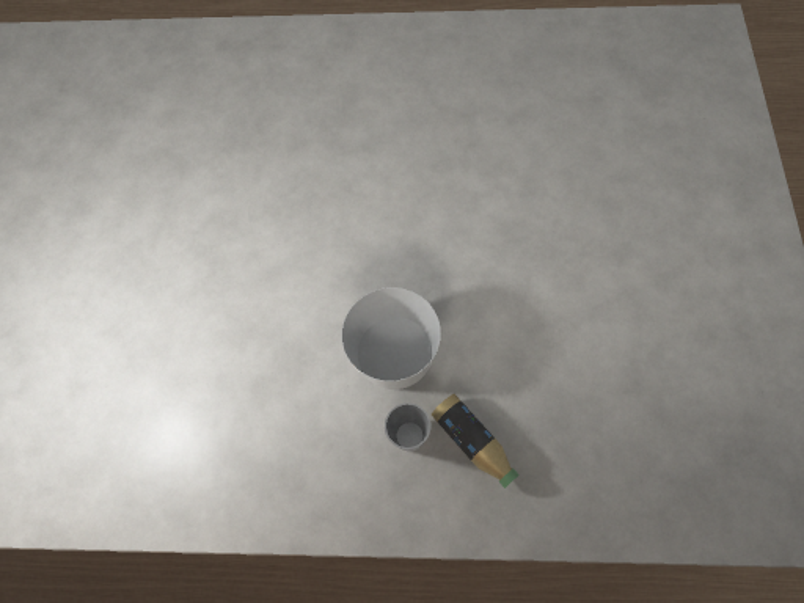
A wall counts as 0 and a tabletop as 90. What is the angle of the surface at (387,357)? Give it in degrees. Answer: 90
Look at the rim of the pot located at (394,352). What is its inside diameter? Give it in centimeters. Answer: 15
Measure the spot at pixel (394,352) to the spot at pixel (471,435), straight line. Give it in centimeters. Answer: 20
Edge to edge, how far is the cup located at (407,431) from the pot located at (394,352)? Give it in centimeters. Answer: 3
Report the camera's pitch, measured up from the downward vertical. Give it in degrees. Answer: 23
